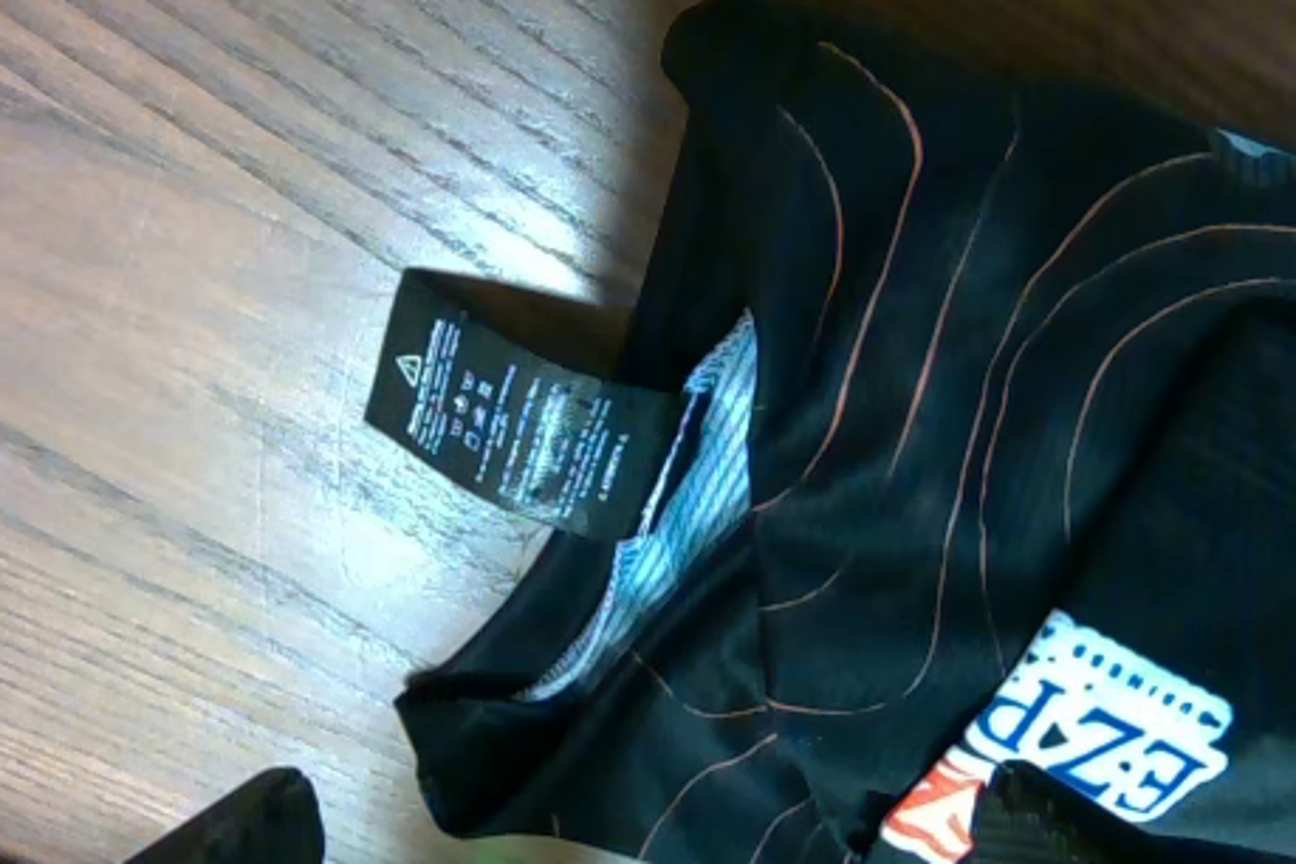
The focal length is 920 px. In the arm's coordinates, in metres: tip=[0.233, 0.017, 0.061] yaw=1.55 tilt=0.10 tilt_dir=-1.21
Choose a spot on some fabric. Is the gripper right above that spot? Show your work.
Fabric: pixel (1133, 348)
Spot straight below the gripper: (682, 492)
Offset right in the picture: about 0.064 m
Offset up in the picture: about 0.031 m
Picture right, in the arm's axes = (cos(yaw), sin(yaw)) = (cos(1.55), sin(1.55)) = (0.021, 1.000)
Picture up, in the arm's axes = (-sin(yaw), cos(yaw)) = (-1.000, 0.021)
Move = offset right * picture right + offset up * picture up = 0.064 * (0.021, 1.000) + 0.031 * (-1.000, 0.021) = (-0.030, 0.065) m
Target = tip + move = (0.233, 0.017) + (-0.030, 0.065) = (0.203, 0.082) m
Length of the move = sqrt((-0.030)^2 + 0.065^2) = 0.072 m
Lined up (within 0.02 m)? 0.072 >= 0.02, so no
